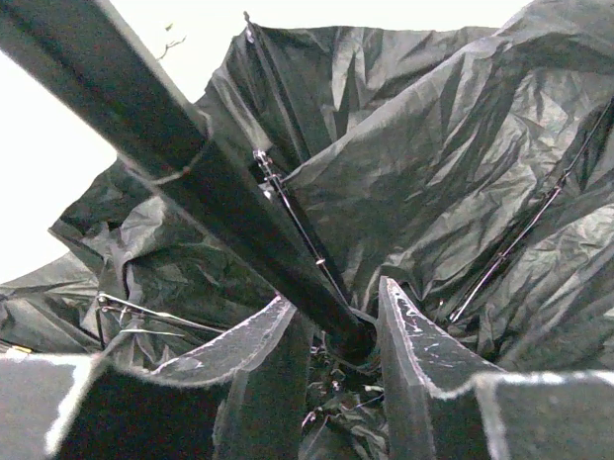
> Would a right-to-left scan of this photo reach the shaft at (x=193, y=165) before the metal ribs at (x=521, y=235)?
No.
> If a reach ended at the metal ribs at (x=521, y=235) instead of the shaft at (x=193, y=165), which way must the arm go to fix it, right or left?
Left.
